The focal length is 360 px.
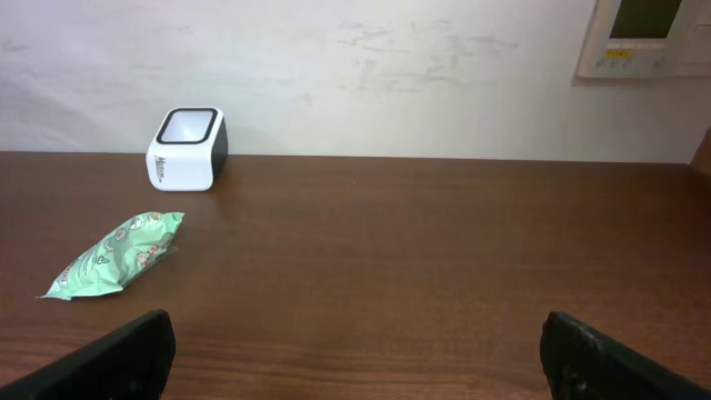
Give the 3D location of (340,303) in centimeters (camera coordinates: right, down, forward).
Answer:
(-1.1, 9.8, 33.4)

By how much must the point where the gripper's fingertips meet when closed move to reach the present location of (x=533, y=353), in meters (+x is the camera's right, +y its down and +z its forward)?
(0.146, 0.090, 0.193)

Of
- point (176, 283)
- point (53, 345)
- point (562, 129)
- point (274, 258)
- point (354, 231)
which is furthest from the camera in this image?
point (562, 129)

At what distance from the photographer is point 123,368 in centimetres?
7.6

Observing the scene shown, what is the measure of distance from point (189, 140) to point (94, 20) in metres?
0.246

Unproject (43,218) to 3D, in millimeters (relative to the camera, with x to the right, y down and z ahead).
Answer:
(-393, 25, 455)

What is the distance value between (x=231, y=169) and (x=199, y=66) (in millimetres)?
170

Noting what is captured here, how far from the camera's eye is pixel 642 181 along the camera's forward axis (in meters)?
0.567

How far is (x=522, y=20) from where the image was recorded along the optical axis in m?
0.529

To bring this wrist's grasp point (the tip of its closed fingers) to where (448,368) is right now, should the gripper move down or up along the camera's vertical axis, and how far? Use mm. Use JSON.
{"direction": "down", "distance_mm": 96}

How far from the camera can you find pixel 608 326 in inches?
12.34

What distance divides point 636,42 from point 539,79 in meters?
0.140

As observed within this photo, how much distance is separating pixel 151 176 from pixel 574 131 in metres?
0.675

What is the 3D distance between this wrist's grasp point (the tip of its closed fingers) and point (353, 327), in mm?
229

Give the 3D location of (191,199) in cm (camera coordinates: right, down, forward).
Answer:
(-22.3, 0.1, 50.0)

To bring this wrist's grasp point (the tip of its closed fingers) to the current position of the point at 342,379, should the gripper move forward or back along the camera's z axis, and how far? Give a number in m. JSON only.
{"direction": "forward", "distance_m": 0.173}

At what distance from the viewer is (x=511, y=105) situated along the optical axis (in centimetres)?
59.1

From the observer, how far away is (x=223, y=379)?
10.50 inches

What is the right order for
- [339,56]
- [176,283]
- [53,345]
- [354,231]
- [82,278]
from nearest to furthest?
1. [53,345]
2. [82,278]
3. [176,283]
4. [354,231]
5. [339,56]

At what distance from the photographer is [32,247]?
1.320 feet

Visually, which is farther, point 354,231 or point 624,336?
point 354,231

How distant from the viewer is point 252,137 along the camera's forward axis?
24.66 inches

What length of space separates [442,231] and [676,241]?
277mm

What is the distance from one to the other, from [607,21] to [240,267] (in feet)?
2.000

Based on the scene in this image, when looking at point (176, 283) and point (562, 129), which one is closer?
point (176, 283)

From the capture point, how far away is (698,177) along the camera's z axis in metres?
0.582

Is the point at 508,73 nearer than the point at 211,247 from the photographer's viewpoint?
No
